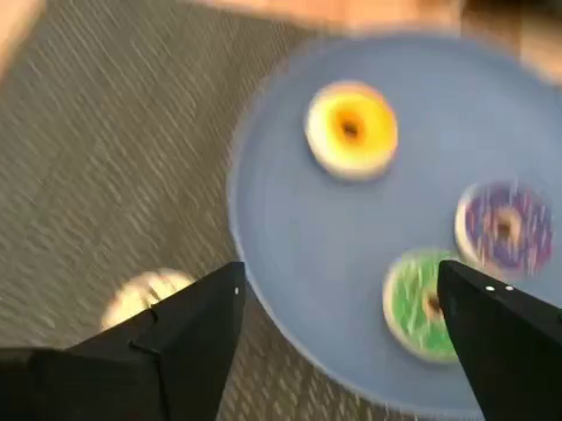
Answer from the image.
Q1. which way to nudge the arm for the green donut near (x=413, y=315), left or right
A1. right

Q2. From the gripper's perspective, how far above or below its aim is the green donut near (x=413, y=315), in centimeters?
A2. down 3.8

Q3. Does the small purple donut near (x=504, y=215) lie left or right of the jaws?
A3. right

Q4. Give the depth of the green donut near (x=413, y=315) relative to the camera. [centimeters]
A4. 15.8

